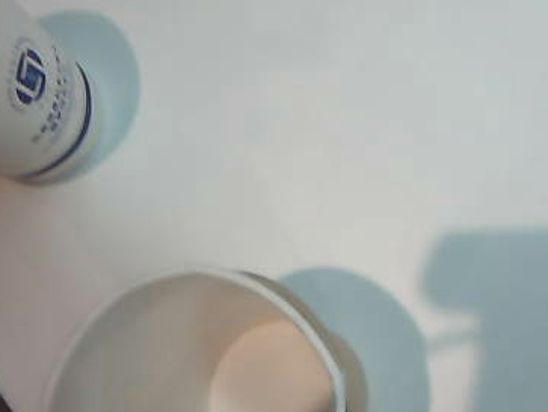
The camera sees the surface at [40, 356] at a depth of 28 centimeters.
Along the camera's viewing axis, the surface at [423, 236] is 25 centimeters out.
From the viewpoint of this photo, the surface at [30, 204] is 30 centimeters away.
From where the picture was taken, the surface at [251, 172] is about 27 centimeters away.
Ranking the surface at [67, 216] and the surface at [156, 302] by depth, the farther comes out as the surface at [67, 216].
The surface at [311, 378] is at a depth of 24 centimeters.
